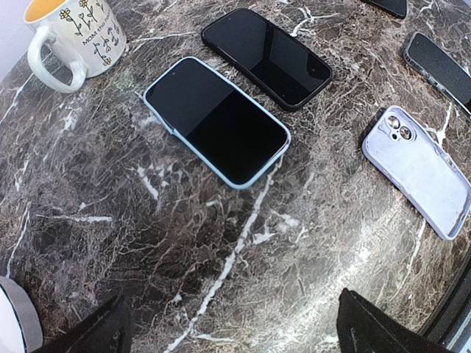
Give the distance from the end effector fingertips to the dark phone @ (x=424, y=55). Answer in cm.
36.4 cm
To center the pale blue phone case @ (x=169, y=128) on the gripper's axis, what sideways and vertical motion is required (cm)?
Left by 6.1 cm, up by 3.4 cm
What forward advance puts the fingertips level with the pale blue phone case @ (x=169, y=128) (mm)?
173 mm
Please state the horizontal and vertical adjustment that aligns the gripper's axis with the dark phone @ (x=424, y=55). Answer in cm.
Right by 25.4 cm, up by 13.8 cm
